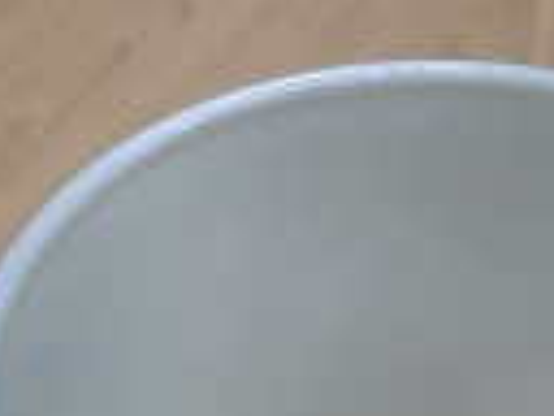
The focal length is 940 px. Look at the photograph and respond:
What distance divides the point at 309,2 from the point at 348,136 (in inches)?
9.71

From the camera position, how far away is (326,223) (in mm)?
97

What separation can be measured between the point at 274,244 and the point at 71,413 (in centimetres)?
2.7

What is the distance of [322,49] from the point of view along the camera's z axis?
0.308 meters

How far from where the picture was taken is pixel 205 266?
0.306ft

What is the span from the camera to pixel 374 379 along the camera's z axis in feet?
0.350

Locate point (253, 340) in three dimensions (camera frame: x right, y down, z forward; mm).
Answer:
(-2, 14, 99)

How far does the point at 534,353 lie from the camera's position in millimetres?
100

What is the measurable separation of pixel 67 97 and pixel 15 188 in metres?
0.044

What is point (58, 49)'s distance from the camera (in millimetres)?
319

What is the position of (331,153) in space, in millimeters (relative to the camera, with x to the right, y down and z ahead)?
(6, -5, 95)

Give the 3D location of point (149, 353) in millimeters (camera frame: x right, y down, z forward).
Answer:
(-12, 14, 91)

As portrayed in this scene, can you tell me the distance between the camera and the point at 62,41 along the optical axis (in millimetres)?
324

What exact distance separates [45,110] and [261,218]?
0.697ft

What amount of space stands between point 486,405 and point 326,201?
0.033 m

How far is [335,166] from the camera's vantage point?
3.75 inches

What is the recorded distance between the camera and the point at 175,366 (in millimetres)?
94
